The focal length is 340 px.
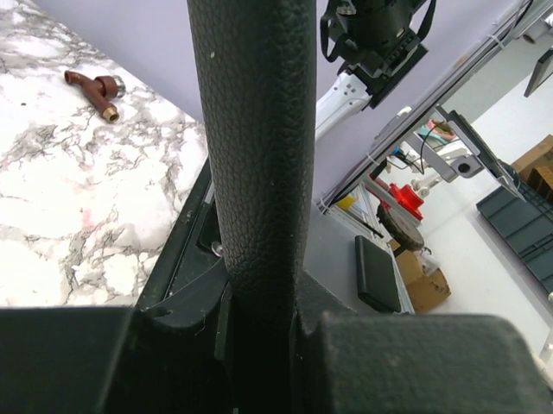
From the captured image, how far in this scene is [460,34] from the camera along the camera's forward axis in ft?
2.228

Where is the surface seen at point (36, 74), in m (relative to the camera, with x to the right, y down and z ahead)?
(-0.372, -0.210, 0.514)

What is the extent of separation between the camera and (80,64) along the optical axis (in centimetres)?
61.0

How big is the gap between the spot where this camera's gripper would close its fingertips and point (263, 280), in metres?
0.065

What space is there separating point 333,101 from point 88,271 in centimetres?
41.6

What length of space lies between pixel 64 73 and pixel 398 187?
134.8cm

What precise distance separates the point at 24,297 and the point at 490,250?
2.626m

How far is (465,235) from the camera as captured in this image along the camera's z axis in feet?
8.415

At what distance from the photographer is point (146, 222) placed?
463mm

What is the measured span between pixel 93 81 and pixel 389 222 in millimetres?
1512

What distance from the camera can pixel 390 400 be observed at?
3.0 cm

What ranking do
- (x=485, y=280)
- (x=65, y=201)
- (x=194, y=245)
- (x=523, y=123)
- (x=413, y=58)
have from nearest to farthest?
1. (x=65, y=201)
2. (x=194, y=245)
3. (x=413, y=58)
4. (x=485, y=280)
5. (x=523, y=123)

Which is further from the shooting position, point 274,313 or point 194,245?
point 194,245

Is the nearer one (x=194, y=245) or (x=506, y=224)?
(x=194, y=245)

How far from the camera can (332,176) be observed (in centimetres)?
86.3

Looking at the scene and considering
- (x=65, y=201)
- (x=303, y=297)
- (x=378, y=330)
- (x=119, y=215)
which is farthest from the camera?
(x=119, y=215)

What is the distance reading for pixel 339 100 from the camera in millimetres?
536

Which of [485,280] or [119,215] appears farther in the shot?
[485,280]

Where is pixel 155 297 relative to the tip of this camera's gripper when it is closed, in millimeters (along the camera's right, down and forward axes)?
(-138, 83, 248)

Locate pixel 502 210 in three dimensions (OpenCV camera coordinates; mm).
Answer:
(1546, -2, 2317)

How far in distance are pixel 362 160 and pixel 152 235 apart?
0.544m

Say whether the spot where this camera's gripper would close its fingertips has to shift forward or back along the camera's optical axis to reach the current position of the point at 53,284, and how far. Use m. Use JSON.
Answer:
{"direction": "forward", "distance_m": 0.178}

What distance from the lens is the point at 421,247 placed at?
71.43 inches

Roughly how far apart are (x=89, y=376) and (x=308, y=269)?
0.634 metres

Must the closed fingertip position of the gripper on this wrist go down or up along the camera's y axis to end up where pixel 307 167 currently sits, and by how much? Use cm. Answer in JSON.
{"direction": "up", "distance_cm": 2.8}

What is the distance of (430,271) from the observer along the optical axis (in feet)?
7.803

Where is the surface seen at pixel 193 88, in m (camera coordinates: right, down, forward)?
(-0.193, -0.277, 0.758)
